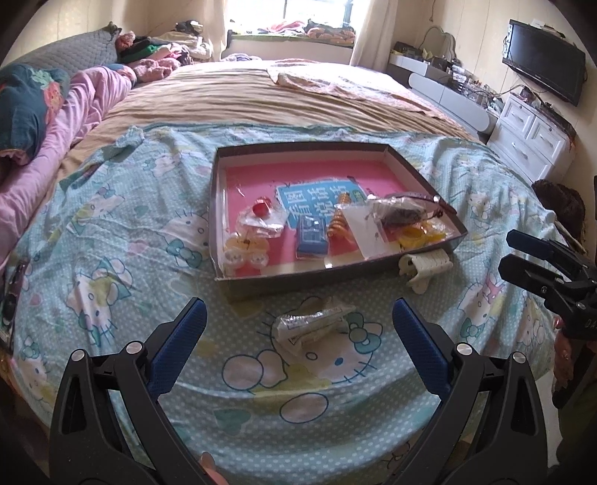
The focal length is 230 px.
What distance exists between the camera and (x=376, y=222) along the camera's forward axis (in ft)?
0.831

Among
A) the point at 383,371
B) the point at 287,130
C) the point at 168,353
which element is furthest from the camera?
the point at 287,130

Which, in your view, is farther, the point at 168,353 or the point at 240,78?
the point at 240,78

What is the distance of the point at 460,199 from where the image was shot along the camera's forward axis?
13.01 inches

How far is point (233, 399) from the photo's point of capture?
14.1 centimetres

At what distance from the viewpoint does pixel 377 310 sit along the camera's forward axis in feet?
0.673

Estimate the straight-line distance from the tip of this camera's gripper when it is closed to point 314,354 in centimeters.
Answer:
7.6

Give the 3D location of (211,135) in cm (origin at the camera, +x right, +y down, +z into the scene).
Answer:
(-17.8, -21.2, 41.8)

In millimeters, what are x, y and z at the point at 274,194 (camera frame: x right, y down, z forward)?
(-32, -58, 299)

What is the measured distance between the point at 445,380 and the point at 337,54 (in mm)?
3029

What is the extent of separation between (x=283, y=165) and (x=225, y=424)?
34.0cm

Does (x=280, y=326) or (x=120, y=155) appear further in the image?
(x=120, y=155)

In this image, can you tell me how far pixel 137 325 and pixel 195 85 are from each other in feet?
3.194

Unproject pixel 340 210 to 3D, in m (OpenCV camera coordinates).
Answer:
(0.048, -0.031, 0.254)

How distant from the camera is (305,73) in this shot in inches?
36.86

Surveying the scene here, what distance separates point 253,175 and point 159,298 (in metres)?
0.213

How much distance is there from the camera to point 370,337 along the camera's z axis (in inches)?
7.29

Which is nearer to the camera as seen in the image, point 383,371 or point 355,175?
point 383,371

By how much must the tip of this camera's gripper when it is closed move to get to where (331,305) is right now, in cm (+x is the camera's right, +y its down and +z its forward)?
(2.9, 2.2, 5.7)

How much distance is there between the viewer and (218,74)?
875 millimetres

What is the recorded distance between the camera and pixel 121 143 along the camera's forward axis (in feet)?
1.200

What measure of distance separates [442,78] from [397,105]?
162.4 centimetres

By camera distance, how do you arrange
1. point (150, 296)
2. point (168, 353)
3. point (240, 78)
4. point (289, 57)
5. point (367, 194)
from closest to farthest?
1. point (168, 353)
2. point (150, 296)
3. point (367, 194)
4. point (240, 78)
5. point (289, 57)

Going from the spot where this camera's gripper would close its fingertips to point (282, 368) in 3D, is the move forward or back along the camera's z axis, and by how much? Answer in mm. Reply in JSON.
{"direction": "forward", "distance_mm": 32}

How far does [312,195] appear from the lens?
30.1 cm

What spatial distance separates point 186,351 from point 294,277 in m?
0.112

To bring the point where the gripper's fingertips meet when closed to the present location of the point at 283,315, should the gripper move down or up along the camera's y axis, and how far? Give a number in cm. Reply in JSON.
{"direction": "down", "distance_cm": 3.3}
